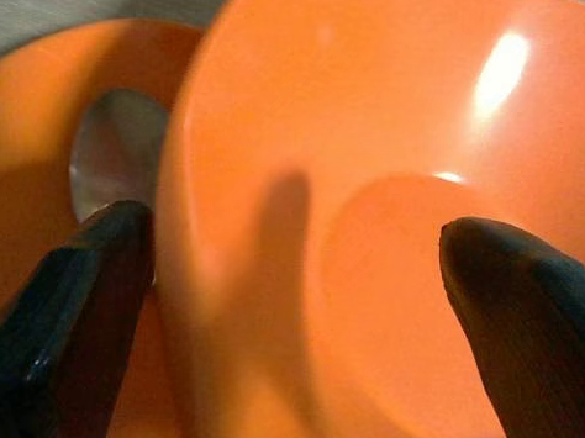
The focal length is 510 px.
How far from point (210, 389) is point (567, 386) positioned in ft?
0.17

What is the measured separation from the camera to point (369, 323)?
0.14 metres

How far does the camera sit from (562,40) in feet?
0.57

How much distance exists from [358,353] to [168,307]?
2.66 inches

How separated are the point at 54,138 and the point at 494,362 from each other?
4.63 inches

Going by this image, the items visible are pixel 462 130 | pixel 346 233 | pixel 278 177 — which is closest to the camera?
pixel 278 177

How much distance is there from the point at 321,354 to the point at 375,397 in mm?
19

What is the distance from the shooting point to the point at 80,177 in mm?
128

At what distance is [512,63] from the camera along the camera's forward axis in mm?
176

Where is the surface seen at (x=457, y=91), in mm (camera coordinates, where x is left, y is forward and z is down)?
(-58, 176, -45)

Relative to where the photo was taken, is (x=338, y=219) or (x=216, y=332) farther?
(x=338, y=219)

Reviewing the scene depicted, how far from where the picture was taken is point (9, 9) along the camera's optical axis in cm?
15.8

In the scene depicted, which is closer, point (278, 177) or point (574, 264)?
point (574, 264)

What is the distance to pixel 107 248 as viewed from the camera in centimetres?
7.5

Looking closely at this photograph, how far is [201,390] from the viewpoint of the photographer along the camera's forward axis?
0.08 meters

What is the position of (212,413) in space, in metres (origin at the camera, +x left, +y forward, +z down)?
(0.013, 0.083, 0.032)

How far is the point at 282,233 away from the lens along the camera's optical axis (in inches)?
5.20
